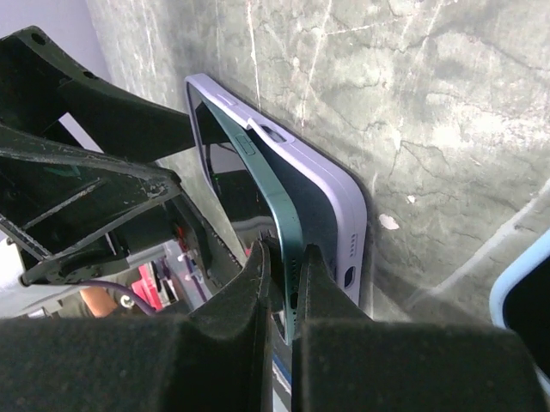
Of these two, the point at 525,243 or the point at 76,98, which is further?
the point at 76,98

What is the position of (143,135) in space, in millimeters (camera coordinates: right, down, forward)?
(-85, -47, 253)

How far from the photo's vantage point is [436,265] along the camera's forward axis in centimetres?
10.5

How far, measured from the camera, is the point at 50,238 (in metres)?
0.210

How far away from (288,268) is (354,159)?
42 millimetres

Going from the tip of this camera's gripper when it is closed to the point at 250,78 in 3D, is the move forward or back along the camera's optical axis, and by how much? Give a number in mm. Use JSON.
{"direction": "forward", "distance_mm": 20}

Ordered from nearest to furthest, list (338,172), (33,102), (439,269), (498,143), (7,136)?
(498,143), (439,269), (338,172), (7,136), (33,102)

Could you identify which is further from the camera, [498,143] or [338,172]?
[338,172]

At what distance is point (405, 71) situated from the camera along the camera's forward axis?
0.091 m

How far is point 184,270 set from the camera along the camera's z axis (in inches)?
24.80

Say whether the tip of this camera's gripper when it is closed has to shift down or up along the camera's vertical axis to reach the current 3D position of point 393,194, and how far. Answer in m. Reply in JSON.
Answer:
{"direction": "up", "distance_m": 0.022}

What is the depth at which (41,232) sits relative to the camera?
8.16 inches

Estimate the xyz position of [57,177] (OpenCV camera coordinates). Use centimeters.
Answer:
(-11.0, -1.5, 19.9)

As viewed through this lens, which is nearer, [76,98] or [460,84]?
[460,84]

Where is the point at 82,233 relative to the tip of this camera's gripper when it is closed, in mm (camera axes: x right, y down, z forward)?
(-112, -3, 63)

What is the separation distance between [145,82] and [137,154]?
14.9 cm

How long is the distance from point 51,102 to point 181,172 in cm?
14.7

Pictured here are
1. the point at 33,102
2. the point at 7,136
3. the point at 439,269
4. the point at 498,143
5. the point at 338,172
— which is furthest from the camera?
the point at 33,102

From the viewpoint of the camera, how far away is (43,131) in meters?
0.235

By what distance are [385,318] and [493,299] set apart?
7.0 centimetres

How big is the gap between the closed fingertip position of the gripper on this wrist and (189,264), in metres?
0.403

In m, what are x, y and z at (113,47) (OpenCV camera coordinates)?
(-0.198, -0.196, 0.476)

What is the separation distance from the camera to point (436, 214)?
0.098 m

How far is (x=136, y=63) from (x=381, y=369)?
1.355ft

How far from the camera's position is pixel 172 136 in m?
0.251

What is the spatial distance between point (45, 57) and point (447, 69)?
0.779ft

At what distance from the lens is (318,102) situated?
0.423 ft
